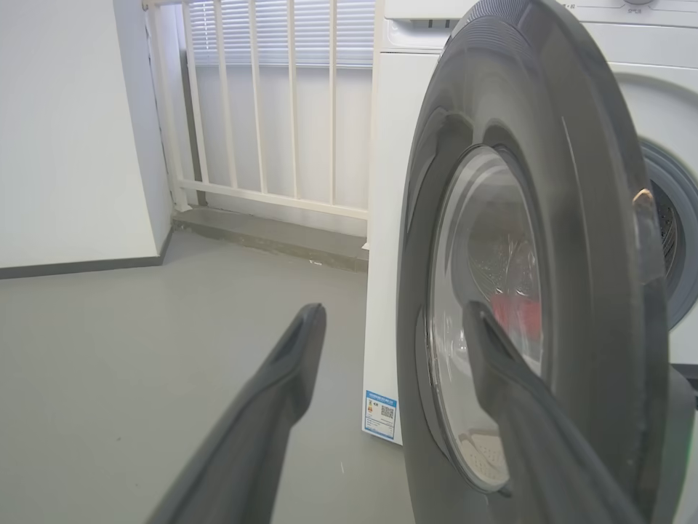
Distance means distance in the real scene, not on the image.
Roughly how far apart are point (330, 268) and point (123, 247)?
870mm

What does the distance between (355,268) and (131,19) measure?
1.287 metres

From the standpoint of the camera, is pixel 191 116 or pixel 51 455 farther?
pixel 191 116

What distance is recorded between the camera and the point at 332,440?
755 mm

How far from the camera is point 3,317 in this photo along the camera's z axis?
1.240m

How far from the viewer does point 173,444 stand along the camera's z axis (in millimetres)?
752

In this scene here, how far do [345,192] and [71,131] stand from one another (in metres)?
1.025

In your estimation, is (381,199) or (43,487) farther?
(43,487)

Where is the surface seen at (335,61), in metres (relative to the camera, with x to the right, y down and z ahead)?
(-0.047, -0.748, 1.369)

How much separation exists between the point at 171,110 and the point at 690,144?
197.8cm

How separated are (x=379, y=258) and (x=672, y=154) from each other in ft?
1.337

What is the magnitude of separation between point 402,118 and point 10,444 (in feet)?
3.221

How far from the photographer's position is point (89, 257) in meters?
1.585

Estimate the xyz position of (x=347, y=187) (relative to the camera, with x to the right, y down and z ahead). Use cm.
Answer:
(-0.4, -32.3, 158.4)

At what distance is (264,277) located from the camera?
1.549 metres

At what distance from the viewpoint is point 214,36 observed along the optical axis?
1.581 metres

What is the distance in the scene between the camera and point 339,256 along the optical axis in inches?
63.54

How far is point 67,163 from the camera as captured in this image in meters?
1.438

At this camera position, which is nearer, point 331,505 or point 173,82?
point 331,505

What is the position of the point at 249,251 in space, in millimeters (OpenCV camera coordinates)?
(-490, -48, 1844)

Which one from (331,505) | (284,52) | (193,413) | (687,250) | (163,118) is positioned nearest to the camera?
(687,250)

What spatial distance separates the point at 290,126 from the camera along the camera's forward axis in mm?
1589

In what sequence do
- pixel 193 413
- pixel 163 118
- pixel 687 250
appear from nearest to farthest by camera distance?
pixel 687 250, pixel 193 413, pixel 163 118
